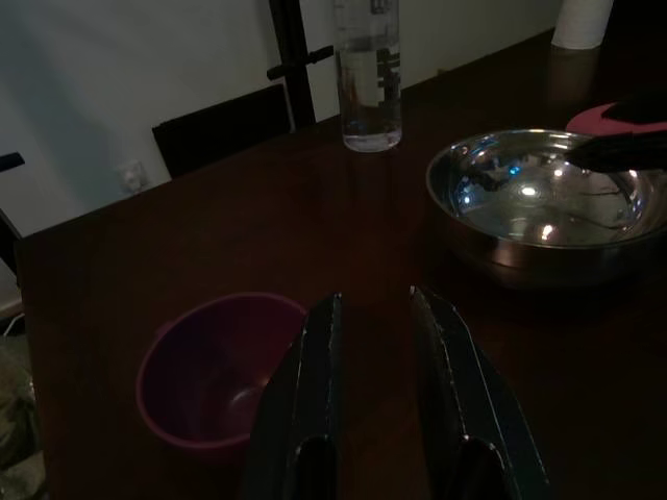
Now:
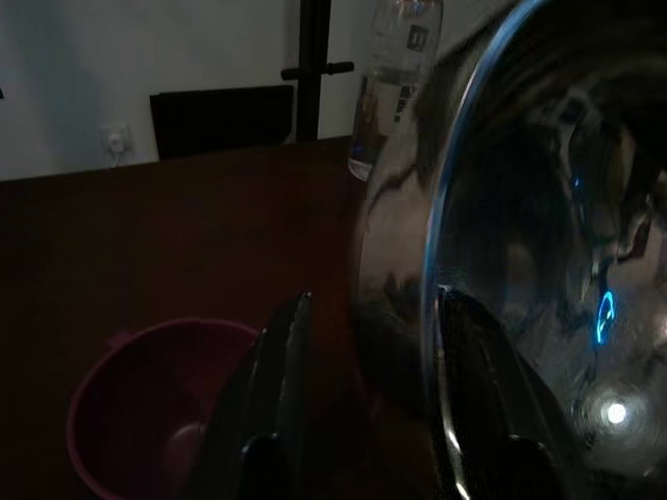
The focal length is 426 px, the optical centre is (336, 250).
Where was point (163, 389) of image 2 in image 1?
[215, 361]
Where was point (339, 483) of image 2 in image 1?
[386, 411]
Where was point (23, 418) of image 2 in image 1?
[108, 413]
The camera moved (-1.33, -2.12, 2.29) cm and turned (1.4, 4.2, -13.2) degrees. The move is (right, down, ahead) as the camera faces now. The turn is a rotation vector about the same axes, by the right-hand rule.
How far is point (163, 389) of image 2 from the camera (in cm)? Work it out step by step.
Match in image 1: (215, 361)
Lens distortion: small
With the camera's turn undone = (215, 361) rotated by (-1.4, -4.2, 13.2) degrees = (156, 340)
Disparity in y = 340 − 389 = -49 px
Pixels from centre = 340 − 250 = 90 px
Depth = (focal length × move down − pixels from centre × move ahead) / disparity = (426 × (-2.12) − 90 × 2.29) / (-49) = (-903.12 − 206.1) / (-49) = -1109.22 / (-49) = 22.6 cm
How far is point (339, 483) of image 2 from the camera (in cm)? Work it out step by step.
Match in image 1: (386, 411)
Lens distortion: small
With the camera's turn undone = (386, 411) rotated by (-1.4, -4.2, 13.2) degrees = (316, 426)
Disparity in y = 426 − 483 = -57 px
Pixels from centre = 426 − 250 = 176 px
Depth = (focal length × move down − pixels from centre × move ahead) / disparity = (426 × (-2.12) − 176 × 2.29) / (-57) = (-903.12 − 403.04) / (-57) = -1306.16 / (-57) = 22.9 cm
